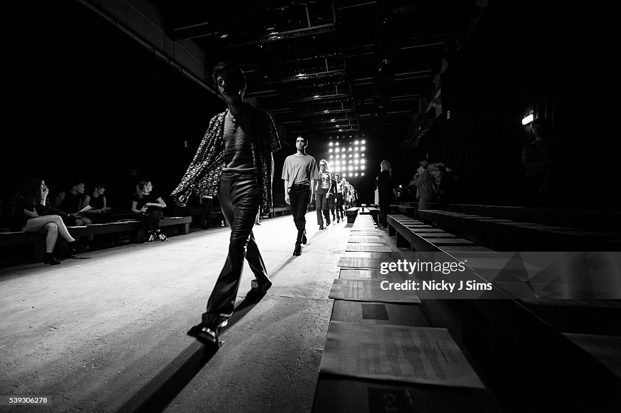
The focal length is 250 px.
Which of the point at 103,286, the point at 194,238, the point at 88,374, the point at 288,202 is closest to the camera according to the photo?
the point at 88,374

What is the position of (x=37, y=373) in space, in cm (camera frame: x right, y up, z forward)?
(-121, -74, 111)

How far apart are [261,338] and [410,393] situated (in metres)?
0.85

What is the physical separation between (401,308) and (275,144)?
1.45 metres

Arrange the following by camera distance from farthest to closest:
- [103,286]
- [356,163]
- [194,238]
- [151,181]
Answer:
[356,163]
[151,181]
[194,238]
[103,286]

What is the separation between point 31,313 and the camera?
1739 mm

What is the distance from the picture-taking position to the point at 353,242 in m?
3.56

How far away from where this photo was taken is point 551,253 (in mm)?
1546

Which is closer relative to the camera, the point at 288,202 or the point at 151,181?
the point at 288,202

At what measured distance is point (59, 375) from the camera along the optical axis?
1.09m

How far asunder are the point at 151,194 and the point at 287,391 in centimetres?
551

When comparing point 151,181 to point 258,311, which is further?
point 151,181

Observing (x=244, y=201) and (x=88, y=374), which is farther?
(x=244, y=201)

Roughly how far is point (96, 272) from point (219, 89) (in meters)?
2.61

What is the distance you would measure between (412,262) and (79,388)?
270cm

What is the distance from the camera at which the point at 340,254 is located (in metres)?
3.60

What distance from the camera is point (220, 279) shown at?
147 centimetres

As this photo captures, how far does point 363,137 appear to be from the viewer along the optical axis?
18.9 metres

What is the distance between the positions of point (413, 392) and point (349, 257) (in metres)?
2.10

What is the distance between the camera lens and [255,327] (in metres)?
1.51

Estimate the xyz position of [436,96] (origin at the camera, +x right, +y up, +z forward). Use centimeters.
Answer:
(482, 423, 959)

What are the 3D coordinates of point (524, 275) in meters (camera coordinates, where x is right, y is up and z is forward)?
(1.06, -0.34, 1.23)

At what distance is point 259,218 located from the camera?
195 cm
